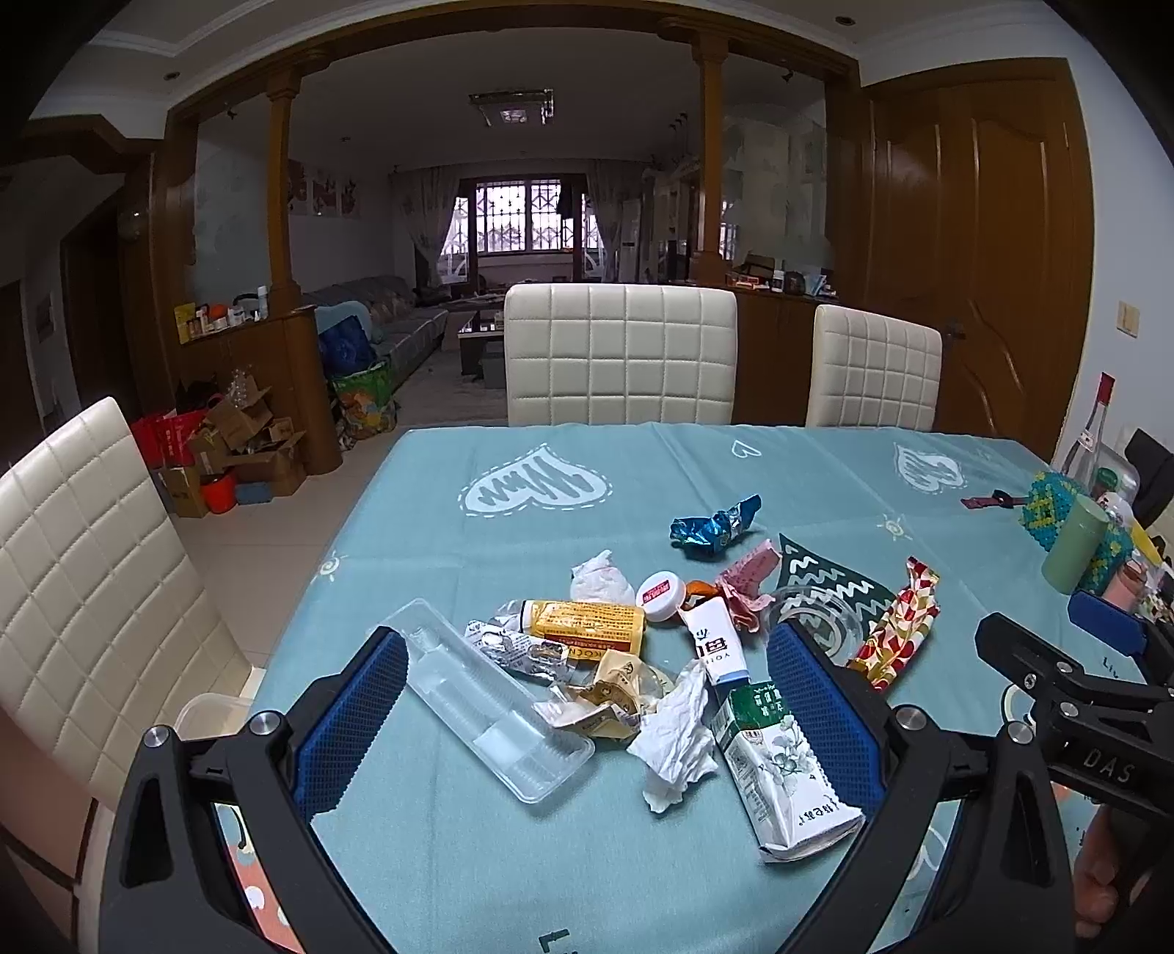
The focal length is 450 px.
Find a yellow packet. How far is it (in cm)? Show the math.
Pixel: (588, 624)
Endpoints: (523, 629), (643, 634)
Apparent size = √((643 − 523)² + (634 − 629)²) = 120 px
Actual size ≈ 8.2 cm
Depth = focal length × actual size / apparent size = 450 × 8.2 / 120 = 30.7 cm
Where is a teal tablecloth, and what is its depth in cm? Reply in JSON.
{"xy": [514, 470], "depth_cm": 53.7}
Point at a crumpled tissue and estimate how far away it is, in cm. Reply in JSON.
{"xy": [676, 734], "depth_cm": 20.4}
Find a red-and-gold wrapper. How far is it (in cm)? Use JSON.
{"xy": [899, 624], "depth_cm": 28.6}
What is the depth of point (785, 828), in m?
0.16
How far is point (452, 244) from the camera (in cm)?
484.4
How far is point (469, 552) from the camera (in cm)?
40.2
